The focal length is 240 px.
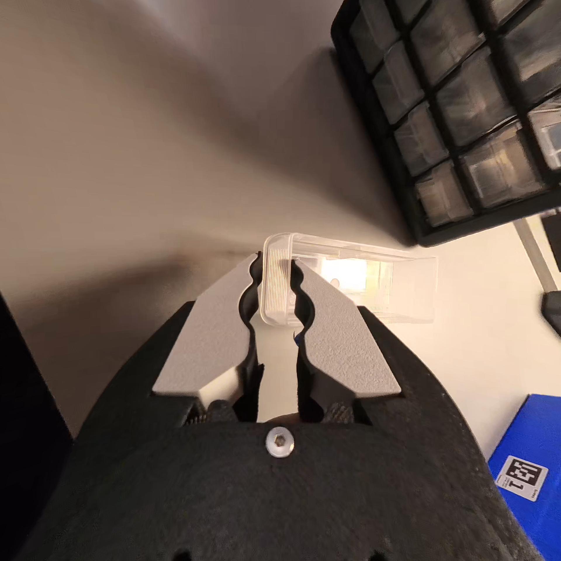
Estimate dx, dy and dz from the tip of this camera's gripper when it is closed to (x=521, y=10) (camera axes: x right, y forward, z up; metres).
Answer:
(0.162, 0.004, 0.165)

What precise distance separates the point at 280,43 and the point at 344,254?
9.24 inches

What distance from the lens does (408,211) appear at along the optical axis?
257 mm

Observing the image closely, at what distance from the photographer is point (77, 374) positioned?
0.441ft

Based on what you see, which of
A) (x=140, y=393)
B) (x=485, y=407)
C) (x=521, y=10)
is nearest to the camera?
(x=140, y=393)

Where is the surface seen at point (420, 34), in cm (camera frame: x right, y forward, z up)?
(12.2, 20.4, 21.3)

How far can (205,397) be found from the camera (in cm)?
6.3

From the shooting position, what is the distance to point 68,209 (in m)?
0.146

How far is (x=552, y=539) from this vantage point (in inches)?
6.93

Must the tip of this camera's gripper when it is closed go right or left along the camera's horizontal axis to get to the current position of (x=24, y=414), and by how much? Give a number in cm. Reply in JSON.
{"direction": "left", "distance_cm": 13.2}

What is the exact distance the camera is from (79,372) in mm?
135

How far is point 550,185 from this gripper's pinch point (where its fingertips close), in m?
0.204

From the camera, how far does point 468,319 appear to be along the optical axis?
0.938 feet

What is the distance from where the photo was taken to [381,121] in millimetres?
253

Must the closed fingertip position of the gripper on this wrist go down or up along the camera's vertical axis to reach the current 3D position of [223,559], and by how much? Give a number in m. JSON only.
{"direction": "down", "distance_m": 0.058}

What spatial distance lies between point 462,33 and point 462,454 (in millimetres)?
283

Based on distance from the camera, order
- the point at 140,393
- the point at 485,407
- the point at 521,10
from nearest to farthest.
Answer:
the point at 140,393, the point at 521,10, the point at 485,407

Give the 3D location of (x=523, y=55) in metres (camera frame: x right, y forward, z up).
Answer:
(0.168, 0.163, 0.156)

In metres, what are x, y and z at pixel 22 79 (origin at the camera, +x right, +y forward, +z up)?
(-0.162, 0.147, 0.126)

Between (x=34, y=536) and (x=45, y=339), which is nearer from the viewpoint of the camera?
(x=34, y=536)

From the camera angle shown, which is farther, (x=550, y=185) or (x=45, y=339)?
(x=550, y=185)

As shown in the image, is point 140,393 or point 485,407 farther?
point 485,407

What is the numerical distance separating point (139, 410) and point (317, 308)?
0.065 m

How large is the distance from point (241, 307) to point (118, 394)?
0.047 metres

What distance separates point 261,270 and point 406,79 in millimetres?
246

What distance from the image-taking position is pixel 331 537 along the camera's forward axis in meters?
0.039

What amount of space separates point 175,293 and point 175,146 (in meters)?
0.112
